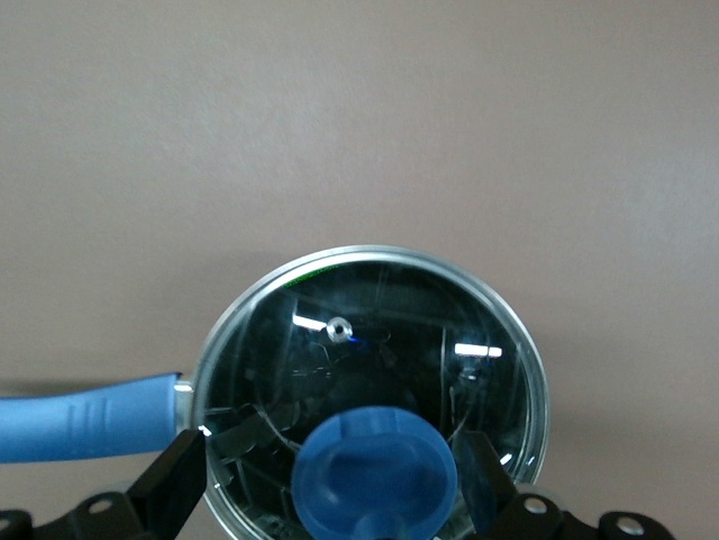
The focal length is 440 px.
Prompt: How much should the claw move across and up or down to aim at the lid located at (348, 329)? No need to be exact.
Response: Slide 0 centimetres to the right and 3 centimetres up.

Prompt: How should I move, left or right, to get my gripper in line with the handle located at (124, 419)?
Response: Going by the photo, left.

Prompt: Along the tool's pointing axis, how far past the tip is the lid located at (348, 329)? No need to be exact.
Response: The lid located at (348, 329): 4 centimetres.

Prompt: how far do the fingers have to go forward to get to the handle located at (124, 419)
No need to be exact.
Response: Approximately 4 centimetres.

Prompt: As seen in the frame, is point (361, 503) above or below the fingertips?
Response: In the frame, point (361, 503) is below the fingertips.

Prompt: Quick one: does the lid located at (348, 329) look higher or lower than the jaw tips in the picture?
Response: The lid located at (348, 329) is higher in the picture.

